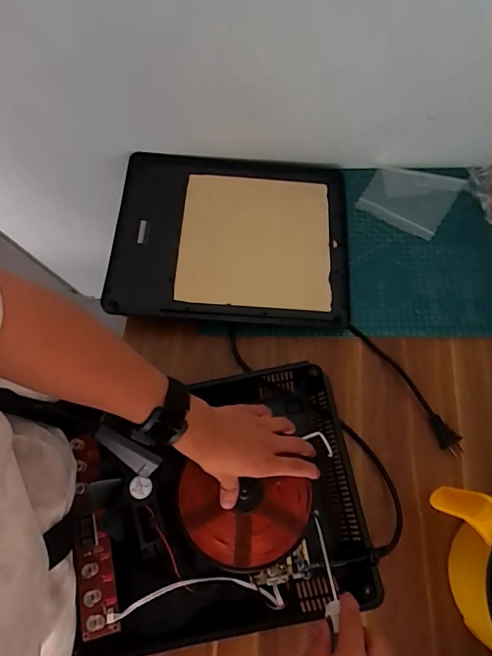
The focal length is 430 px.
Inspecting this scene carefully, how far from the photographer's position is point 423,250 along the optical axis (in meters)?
0.65

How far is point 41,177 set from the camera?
72.9 centimetres

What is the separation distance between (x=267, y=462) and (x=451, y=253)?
0.43 metres

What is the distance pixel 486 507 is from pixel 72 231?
829mm

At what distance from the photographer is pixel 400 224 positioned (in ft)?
2.18

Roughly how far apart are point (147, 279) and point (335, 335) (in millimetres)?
280

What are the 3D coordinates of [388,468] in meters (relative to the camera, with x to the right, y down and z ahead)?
(0.183, 0.179, 0.550)

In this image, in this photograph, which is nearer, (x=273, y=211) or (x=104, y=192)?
(x=273, y=211)

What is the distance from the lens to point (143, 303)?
603mm

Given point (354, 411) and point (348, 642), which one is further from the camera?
point (354, 411)

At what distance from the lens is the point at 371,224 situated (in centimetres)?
66.9

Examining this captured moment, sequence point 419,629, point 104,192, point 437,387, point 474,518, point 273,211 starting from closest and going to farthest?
1. point 474,518
2. point 419,629
3. point 437,387
4. point 273,211
5. point 104,192

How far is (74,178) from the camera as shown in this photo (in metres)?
0.74

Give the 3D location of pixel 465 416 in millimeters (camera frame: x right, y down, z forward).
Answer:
(289, 116, 562)

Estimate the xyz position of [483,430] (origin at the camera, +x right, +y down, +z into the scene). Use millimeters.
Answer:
(308, 133, 556)

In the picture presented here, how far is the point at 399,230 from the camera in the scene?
0.66 m

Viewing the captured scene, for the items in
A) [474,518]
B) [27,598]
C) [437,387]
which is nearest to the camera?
[27,598]

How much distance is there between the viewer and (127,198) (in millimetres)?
672

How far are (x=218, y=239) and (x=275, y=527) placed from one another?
384 millimetres

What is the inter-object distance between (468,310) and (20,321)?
57.1 centimetres

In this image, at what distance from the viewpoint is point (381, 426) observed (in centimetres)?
56.4

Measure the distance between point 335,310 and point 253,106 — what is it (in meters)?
0.30
